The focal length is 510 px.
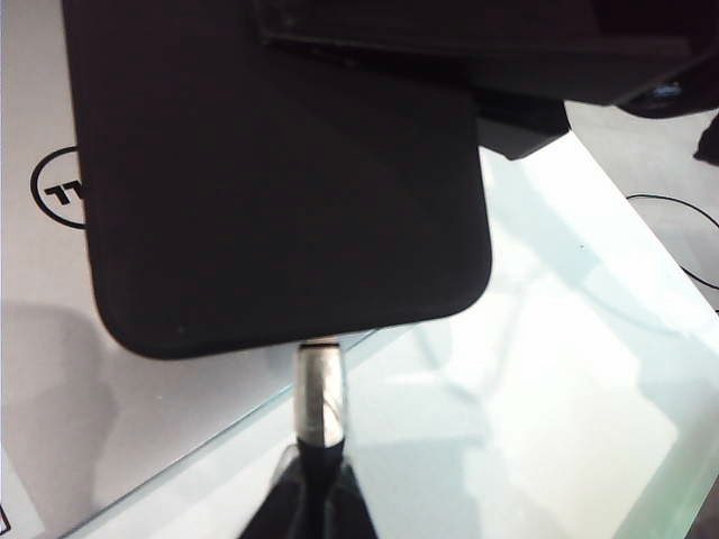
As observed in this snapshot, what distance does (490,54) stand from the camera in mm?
101

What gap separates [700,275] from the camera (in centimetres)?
158.6

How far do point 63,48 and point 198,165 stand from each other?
19.9 cm

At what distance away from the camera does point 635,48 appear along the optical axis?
0.097 m

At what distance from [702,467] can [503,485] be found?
0.501 feet

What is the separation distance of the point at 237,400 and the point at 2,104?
6.14 inches

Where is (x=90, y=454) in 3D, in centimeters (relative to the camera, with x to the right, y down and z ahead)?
(-9.3, 6.1, 17.2)

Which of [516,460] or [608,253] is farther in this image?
[608,253]

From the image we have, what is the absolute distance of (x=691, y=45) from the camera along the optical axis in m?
0.095

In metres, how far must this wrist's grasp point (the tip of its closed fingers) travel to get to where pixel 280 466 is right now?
0.116

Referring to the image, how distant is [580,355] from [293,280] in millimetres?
268

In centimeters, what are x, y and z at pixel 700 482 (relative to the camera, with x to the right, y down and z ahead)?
(20.0, 12.8, 30.8)

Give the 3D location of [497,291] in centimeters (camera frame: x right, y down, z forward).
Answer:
(7.8, 1.2, 31.0)

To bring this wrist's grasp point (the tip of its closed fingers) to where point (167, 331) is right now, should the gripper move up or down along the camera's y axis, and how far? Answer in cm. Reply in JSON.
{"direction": "up", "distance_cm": 2.7}

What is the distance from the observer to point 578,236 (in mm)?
366

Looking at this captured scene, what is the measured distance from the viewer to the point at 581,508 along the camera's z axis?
10.44 inches

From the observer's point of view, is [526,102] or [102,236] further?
[526,102]

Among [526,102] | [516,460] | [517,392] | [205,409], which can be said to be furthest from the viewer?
[517,392]

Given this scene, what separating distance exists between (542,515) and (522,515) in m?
0.012

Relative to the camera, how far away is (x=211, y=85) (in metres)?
0.093

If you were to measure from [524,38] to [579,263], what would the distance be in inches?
11.07

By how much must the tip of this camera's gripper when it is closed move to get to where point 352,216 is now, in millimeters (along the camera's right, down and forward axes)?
(6, -48, 3)

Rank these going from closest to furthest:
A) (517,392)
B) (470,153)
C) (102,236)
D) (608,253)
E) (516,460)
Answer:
1. (102,236)
2. (470,153)
3. (516,460)
4. (517,392)
5. (608,253)

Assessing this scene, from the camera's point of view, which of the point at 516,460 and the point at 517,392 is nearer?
the point at 516,460

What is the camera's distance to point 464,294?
0.344 ft

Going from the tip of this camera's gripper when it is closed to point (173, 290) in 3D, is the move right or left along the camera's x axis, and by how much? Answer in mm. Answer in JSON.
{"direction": "left", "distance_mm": 25}

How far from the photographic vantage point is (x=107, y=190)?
88 millimetres
